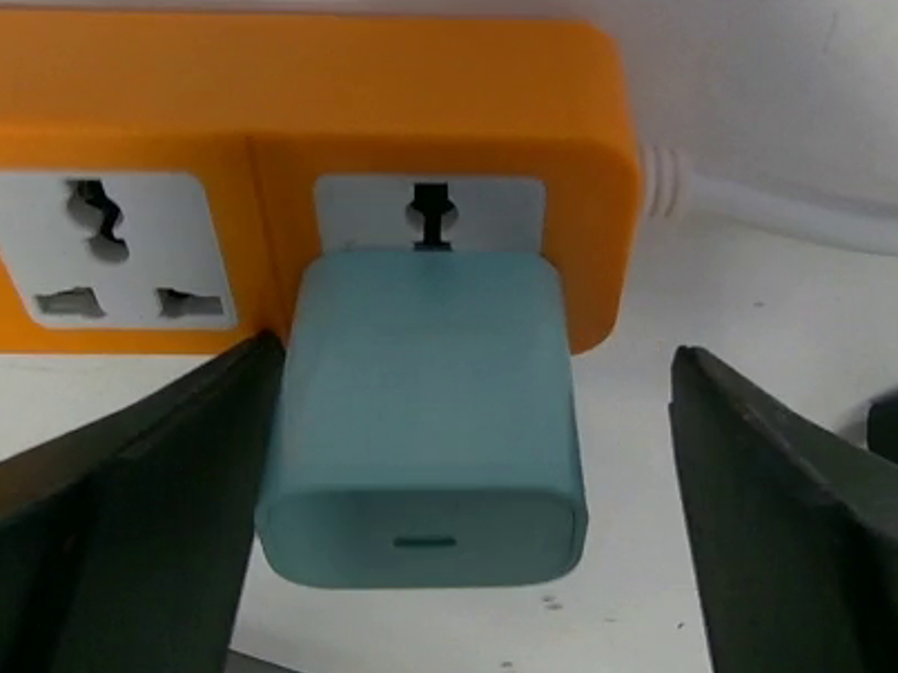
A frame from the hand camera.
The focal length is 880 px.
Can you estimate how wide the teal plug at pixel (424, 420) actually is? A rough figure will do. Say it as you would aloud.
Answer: four centimetres
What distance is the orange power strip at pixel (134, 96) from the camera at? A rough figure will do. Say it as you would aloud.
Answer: twelve centimetres
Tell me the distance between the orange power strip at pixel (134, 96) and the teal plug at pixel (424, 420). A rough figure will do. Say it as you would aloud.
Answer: six centimetres
